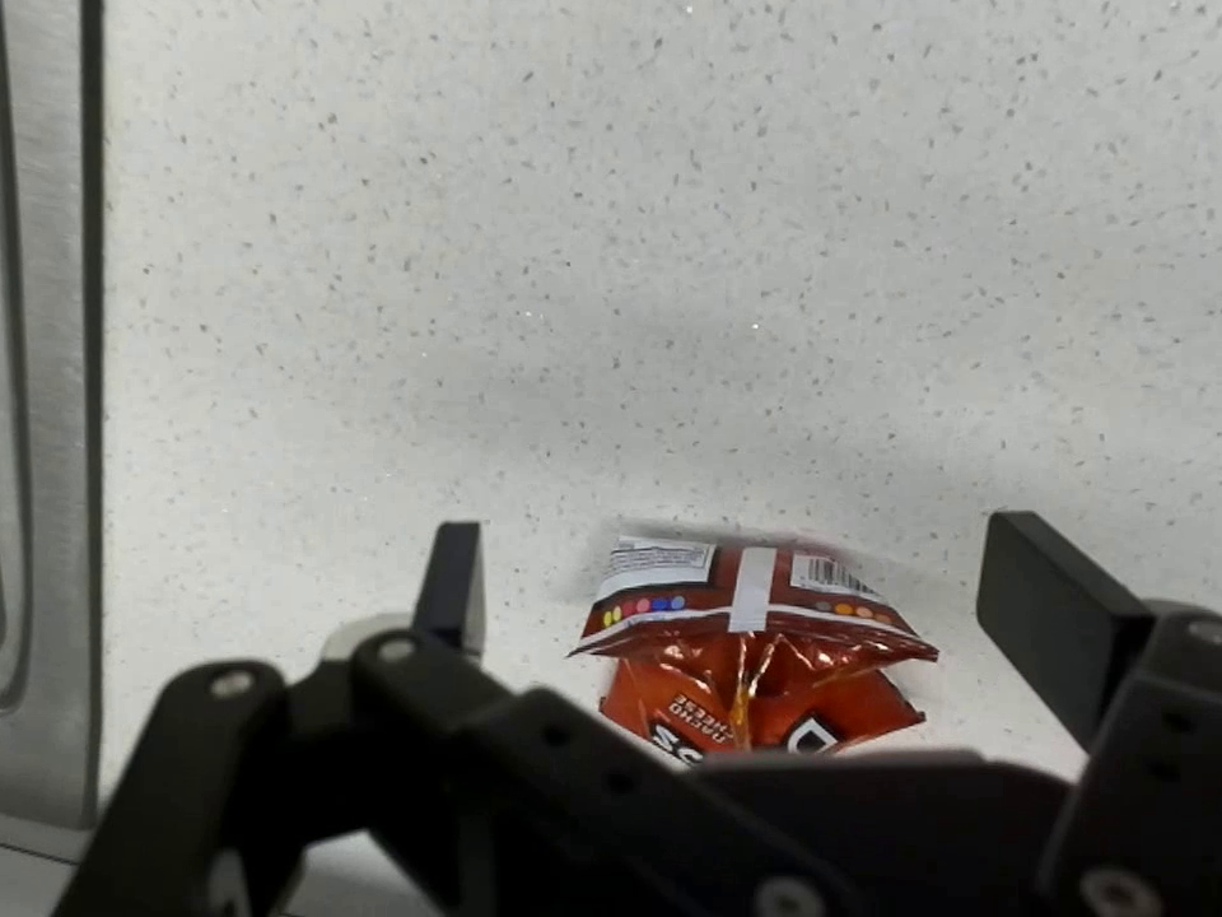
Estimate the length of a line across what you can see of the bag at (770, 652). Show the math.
Actual size ≈ 11.2 cm
Edge pixels: (579, 638), (899, 663)
Size in the image = √((899 - 579)² + (663 - 638)²) = 321 px
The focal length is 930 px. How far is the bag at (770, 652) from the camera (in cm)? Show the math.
Distance = focal length · actual size / size in the image = 930 · 11.2 / 321 = 32.4 cm
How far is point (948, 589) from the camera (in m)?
0.371
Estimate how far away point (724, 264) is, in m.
0.308
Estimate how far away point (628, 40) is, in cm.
27.5
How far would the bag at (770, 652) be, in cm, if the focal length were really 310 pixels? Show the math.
Distance = focal length · actual size / size in the image = 310 · 11.2 / 321 = 10.8 cm
